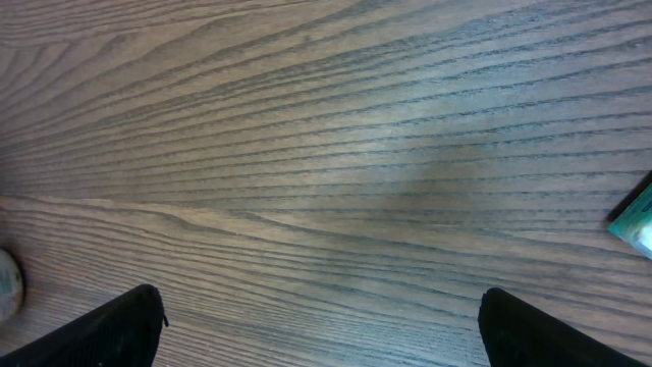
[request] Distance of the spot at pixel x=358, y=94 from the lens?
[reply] The depth is 17.7 cm.
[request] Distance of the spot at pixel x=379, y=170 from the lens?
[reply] The depth is 17.6 cm.
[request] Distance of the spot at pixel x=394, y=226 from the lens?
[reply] The depth is 17.6 cm.
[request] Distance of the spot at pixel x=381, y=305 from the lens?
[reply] The depth is 18.1 cm.
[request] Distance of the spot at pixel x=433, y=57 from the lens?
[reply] The depth is 16.3 cm.
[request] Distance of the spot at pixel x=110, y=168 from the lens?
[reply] The depth is 24.2 cm.
